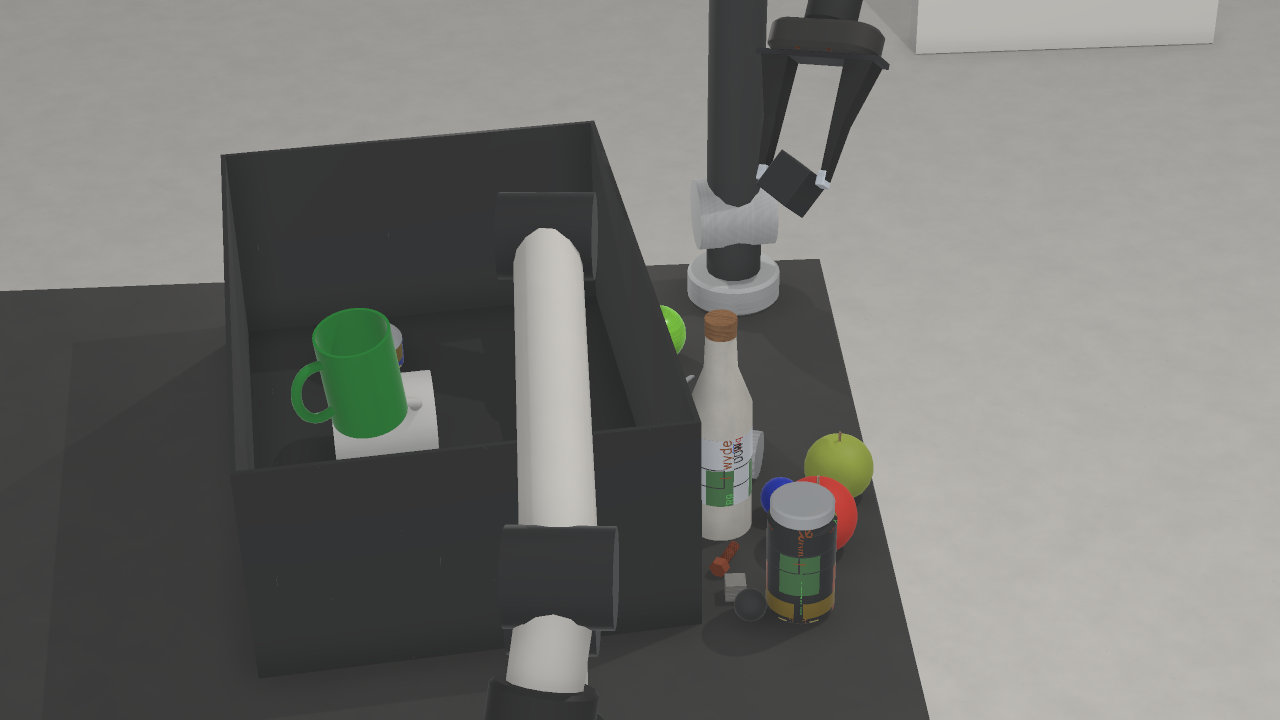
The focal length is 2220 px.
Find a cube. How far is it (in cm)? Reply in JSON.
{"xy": [790, 183], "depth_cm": 207.5}
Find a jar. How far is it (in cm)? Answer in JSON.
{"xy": [801, 552], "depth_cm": 196.7}
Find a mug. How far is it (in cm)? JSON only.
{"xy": [355, 375], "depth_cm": 206.9}
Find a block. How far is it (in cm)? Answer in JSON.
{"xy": [733, 585], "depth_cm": 203.7}
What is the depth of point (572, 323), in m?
1.585
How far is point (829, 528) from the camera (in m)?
1.968
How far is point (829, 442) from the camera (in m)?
2.156
